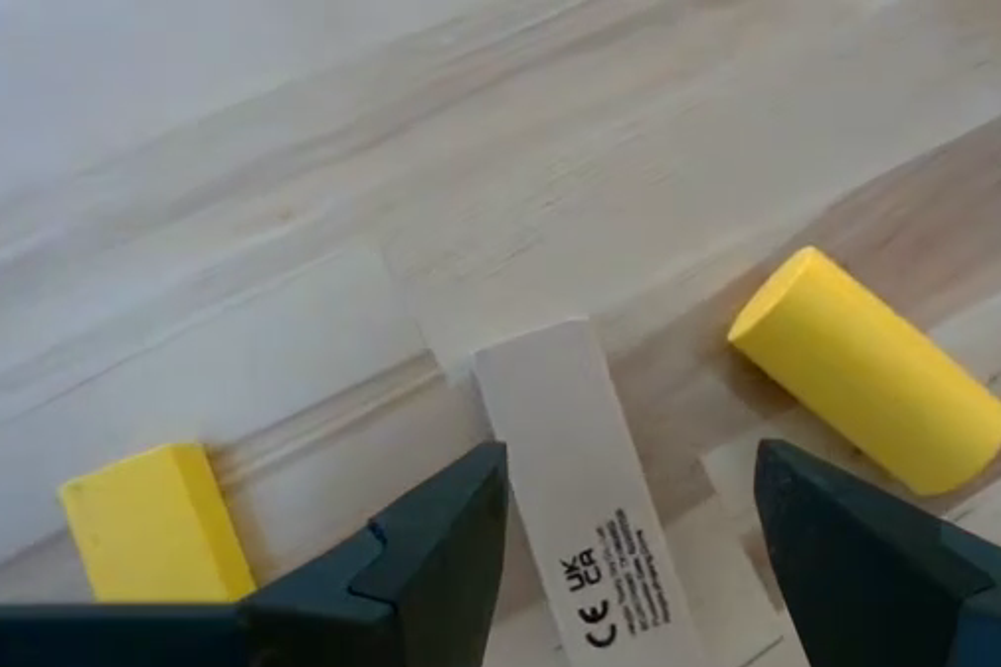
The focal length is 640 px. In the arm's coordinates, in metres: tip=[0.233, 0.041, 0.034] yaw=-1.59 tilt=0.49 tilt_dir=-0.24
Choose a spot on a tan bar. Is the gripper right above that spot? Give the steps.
Tan bar: pixel (582, 519)
Going straight down, the gripper lands at: (601, 465)
Gap right in the picture ≈ -0.004 m
Gap up in the picture ≈ -0.013 m
Picture right, in the arm's axes = (cos(yaw), sin(yaw)) = (cos(-1.59), sin(-1.59)) = (-0.019, -1.000)
Picture up, in the arm's axes = (-sin(yaw), cos(yaw)) = (1.000, -0.019)
Move = gap right * picture right + gap up * picture up = -0.004 * (-0.019, -1.000) + (-0.013) * (1.000, -0.019) = (-0.013, 0.004) m
Goal = tip + move = (0.233, 0.041) + (-0.013, 0.004) = (0.220, 0.045) m
Distance to move = sqrt((-0.013)^2 + 0.004^2) = 0.014 m
Lined up (within 0.02 m)? 0.014 < 0.02, so yes
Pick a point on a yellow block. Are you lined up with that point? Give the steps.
Yellow block: pixel (143, 525)
Going straight down, the gripper lands at: (601, 465)
Gap right in the picture ≈ -0.098 m
Gap up in the picture ≈ -0.012 m
Picture right, in the arm's axes = (cos(yaw), sin(yaw)) = (cos(-1.59), sin(-1.59)) = (-0.019, -1.000)
Picture up, in the arm's axes = (-sin(yaw), cos(yaw)) = (1.000, -0.019)
Move = gap right * picture right + gap up * picture up = -0.098 * (-0.019, -1.000) + (-0.012) * (1.000, -0.019) = (-0.010, 0.098) m
Goal = tip + move = (0.233, 0.041) + (-0.010, 0.098) = (0.223, 0.139) m
Distance to move = sqrt((-0.010)^2 + 0.098^2) = 0.099 m
Lined up (within 0.02 m)? 0.099 >= 0.02, so no
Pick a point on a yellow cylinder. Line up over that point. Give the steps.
Yellow cylinder: pixel (871, 373)
Going straight down, the gripper lands at: (601, 465)
Gap right in the picture ≈ 0.058 m
Gap up in the picture ≈ 0.020 m
Picture right, in the arm's axes = (cos(yaw), sin(yaw)) = (cos(-1.59), sin(-1.59)) = (-0.019, -1.000)
Picture up, in the arm's axes = (-sin(yaw), cos(yaw)) = (1.000, -0.019)
Move = gap right * picture right + gap up * picture up = 0.058 * (-0.019, -1.000) + 0.020 * (1.000, -0.019) = (0.019, -0.058) m
Goal = tip + move = (0.233, 0.041) + (0.019, -0.058) = (0.252, -0.017) m
Distance to move = sqrt(0.019^2 + (-0.058)^2) = 0.061 m
Already lined up (within 0.02 m)? 0.061 >= 0.02, so no
